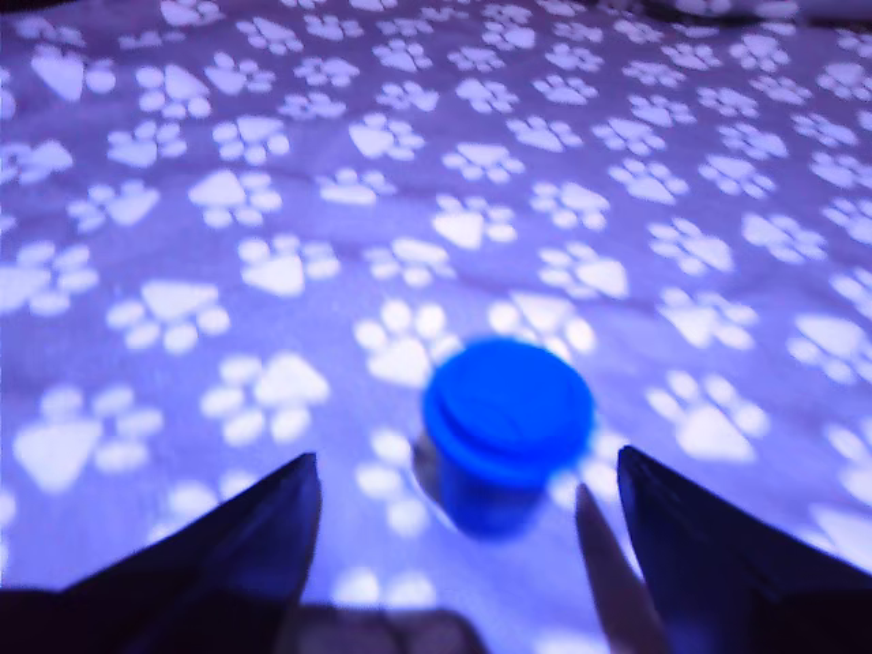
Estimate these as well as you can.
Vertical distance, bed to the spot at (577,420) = 1.5in.
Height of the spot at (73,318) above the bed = 0.0in.
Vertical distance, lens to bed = 5.4in.
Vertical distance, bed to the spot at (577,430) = 1.5in.
